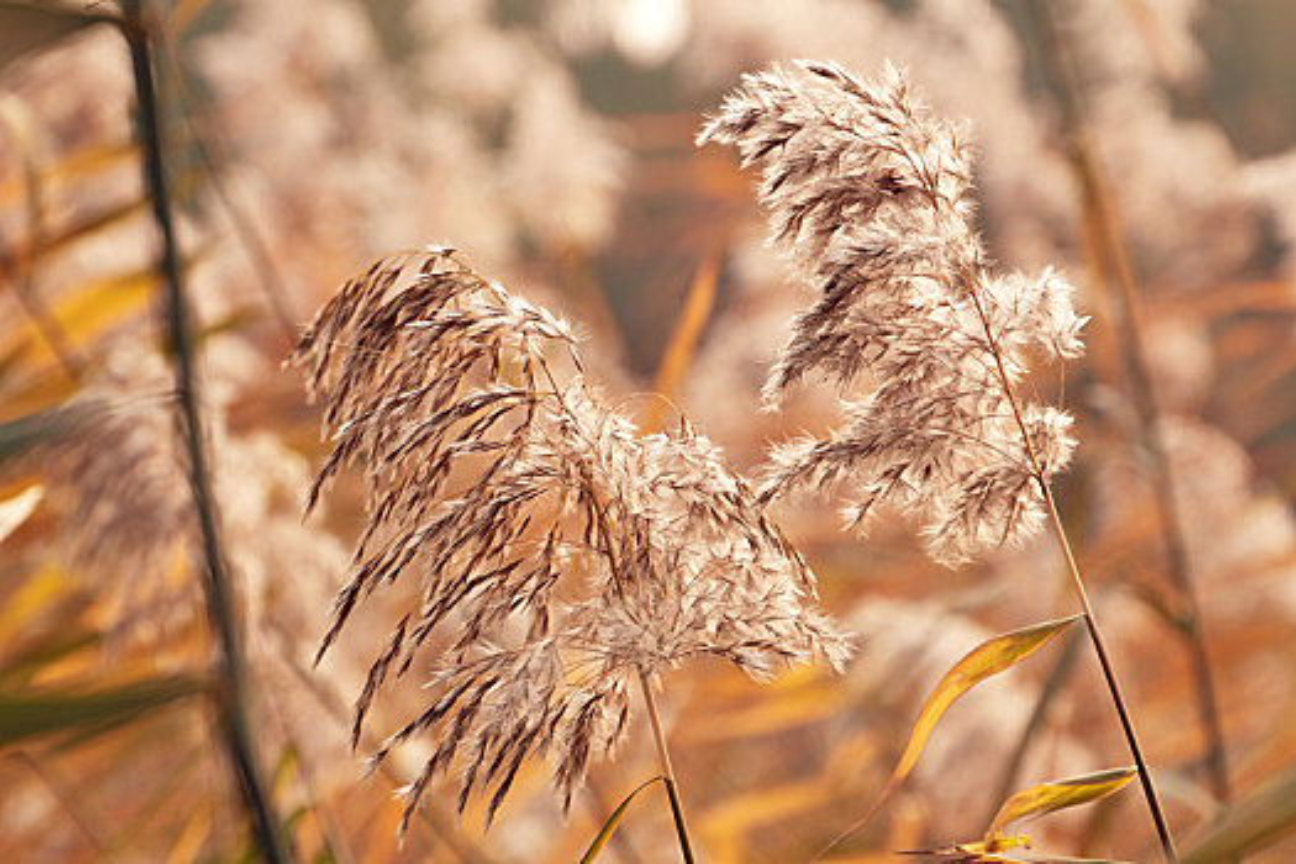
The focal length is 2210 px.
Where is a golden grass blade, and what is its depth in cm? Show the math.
Pixel: (687, 329)
Opposite edges: (650, 425), (714, 257)
Span in pixels = √((714 - 650)² + (425 - 257)²) = 180 px
Physical span ≈ 13.8 cm
Depth = focal length · physical span / span in pixels = 2210 · 13.8 / 180 = 169.4 cm
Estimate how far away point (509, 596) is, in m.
1.033
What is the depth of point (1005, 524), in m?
1.037
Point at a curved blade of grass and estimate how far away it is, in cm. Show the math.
Pixel: (1060, 796)
Opposite edges: (991, 823), (1136, 771)
Span in pixels = √((1136 - 991)² + (823 - 771)²) = 154 px
Physical span ≈ 7.1 cm
Depth = focal length · physical span / span in pixels = 2210 · 7.1 / 154 = 101.9 cm
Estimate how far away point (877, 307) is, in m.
1.035
